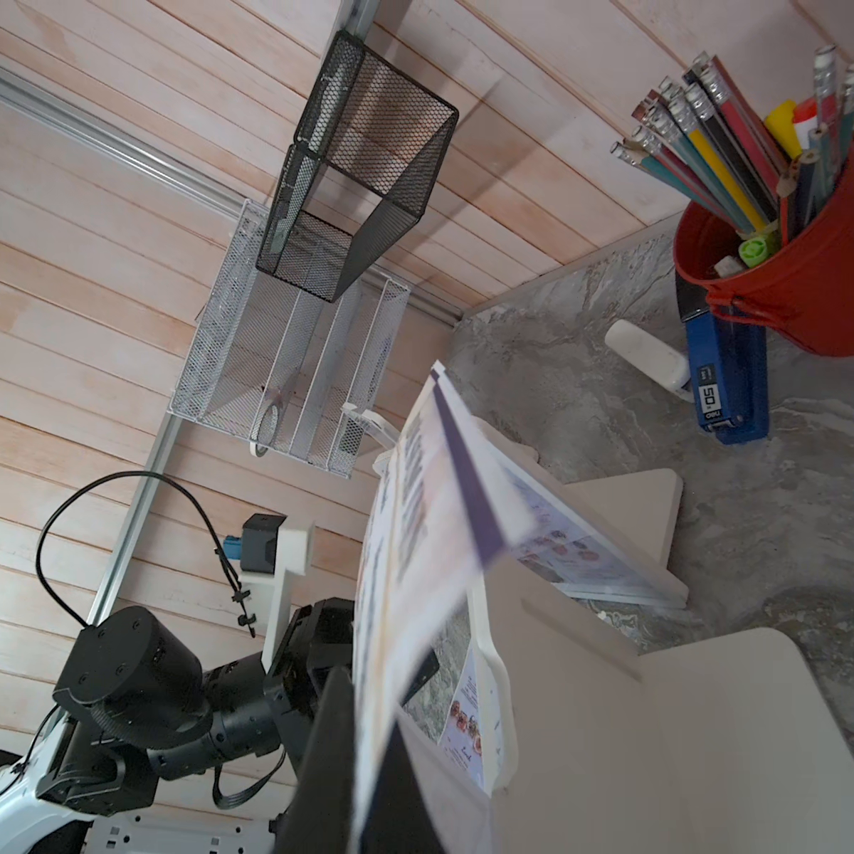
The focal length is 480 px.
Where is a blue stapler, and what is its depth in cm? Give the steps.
Position in the image: (726, 383)
Edge pixels: (688, 361), (766, 350)
Apparent size = √((766 - 688)² + (361 - 350)²) = 79 px
True size ≈ 5.9 cm
Depth = focal length × true size / apparent size = 480 × 5.9 / 79 = 35.8 cm
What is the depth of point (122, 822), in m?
0.483
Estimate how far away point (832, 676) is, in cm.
27.8
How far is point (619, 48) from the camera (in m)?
0.401
